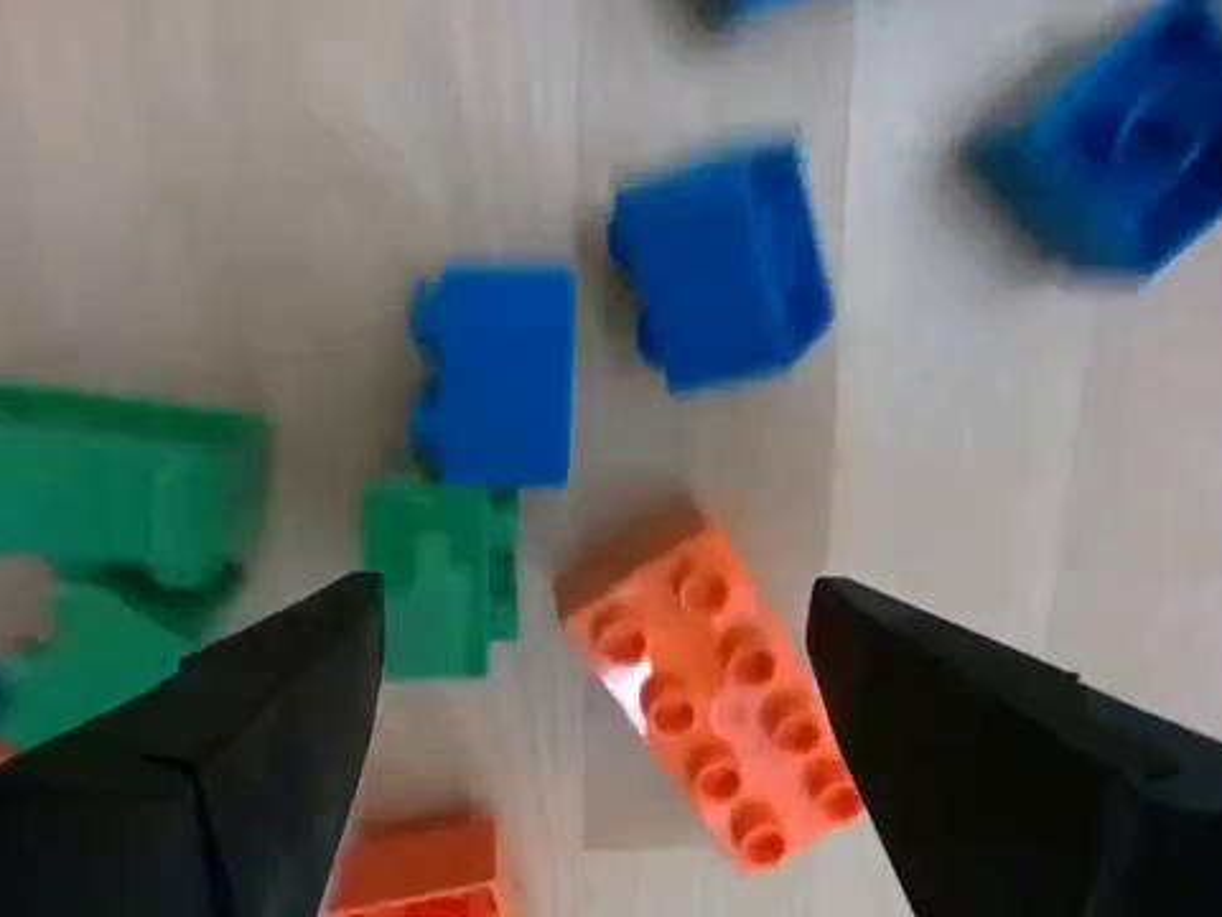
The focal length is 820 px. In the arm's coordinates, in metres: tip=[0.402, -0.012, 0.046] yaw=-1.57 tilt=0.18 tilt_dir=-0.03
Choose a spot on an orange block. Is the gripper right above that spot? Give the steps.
Orange block: at (691, 699)
Going straight down, the gripper lands at: (584, 509)
Offset right in the image ≈ 0.018 m
Offset up in the image ≈ -0.030 m
Image right, in the arm's axes = (cos(yaw), sin(yaw)) = (cos(-1.57), sin(-1.57)) = (0.001, -1.000)
Image up, in the arm's axes = (-sin(yaw), cos(yaw)) = (1.000, 0.001)
Move = offset right × image right + offset up × image up = 0.018 × (0.001, -1.000) + (-0.030) × (1.000, 0.001) = (-0.030, -0.018) m
New position = tip + move = (0.402, -0.012) + (-0.030, -0.018) = (0.372, -0.030) m
Length of the move = √((-0.030)² + (-0.018)²) = 0.035 m
Lined up (within 0.02 m)? 0.035 ≥ 0.02, so no
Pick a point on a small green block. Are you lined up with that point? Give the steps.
Small green block: at (439, 582)
Going straight down, the gripper lands at: (584, 509)
Offset right in the image ≈ -0.026 m
Offset up in the image ≈ -0.005 m
Image right, in the arm's axes = (cos(yaw), sin(yaw)) = (cos(-1.57), sin(-1.57)) = (0.001, -1.000)
Image up, in the arm's axes = (-sin(yaw), cos(yaw)) = (1.000, 0.001)
Move = offset right × image right + offset up × image up = -0.026 × (0.001, -1.000) + (-0.005) × (1.000, 0.001) = (-0.005, 0.026) m
New position = tip + move = (0.402, -0.012) + (-0.005, 0.026) = (0.397, 0.014) m
Length of the move = √((-0.005)² + 0.026²) = 0.026 m
Lined up (within 0.02 m)? 0.026 ≥ 0.02, so no
